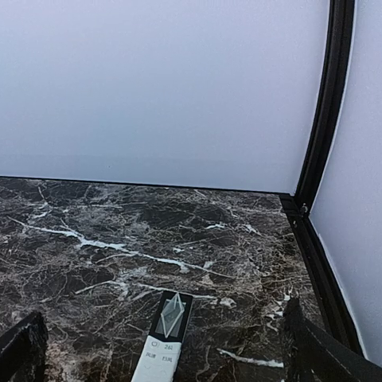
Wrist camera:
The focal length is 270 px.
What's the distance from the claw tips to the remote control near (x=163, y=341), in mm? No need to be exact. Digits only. 127
